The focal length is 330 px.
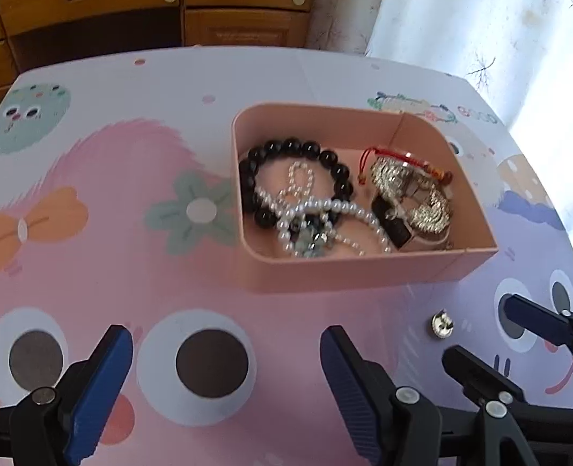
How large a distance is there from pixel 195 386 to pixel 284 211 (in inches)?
4.66

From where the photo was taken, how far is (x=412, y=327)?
21.0cm

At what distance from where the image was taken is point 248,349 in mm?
183

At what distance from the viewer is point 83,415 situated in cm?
6.2

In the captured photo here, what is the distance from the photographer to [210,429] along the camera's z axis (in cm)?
15.5

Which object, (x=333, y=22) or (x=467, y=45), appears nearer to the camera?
(x=467, y=45)

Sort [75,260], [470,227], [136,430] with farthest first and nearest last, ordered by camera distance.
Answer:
1. [470,227]
2. [75,260]
3. [136,430]

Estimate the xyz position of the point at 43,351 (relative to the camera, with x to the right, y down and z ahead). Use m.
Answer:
(-0.146, 0.074, 0.151)

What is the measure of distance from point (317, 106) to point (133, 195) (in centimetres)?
15.3

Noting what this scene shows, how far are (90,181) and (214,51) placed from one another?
226 millimetres

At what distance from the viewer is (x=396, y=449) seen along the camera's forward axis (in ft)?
0.205

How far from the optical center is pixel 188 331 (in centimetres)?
18.1

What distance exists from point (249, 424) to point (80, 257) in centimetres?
15.2

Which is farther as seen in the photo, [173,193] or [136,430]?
[173,193]

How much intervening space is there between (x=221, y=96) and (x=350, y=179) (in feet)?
0.482

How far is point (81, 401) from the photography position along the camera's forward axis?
0.064m

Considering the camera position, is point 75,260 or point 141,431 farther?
point 75,260

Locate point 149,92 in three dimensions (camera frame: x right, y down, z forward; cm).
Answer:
(-13.0, -14.1, 28.6)

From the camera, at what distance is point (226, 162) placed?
0.252 metres

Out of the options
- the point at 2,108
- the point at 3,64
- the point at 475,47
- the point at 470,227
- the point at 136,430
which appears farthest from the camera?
the point at 3,64

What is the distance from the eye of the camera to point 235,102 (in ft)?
0.967

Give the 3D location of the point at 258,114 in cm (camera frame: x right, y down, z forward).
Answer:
(-1.9, -8.7, 23.1)

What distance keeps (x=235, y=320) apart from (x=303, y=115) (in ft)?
0.519
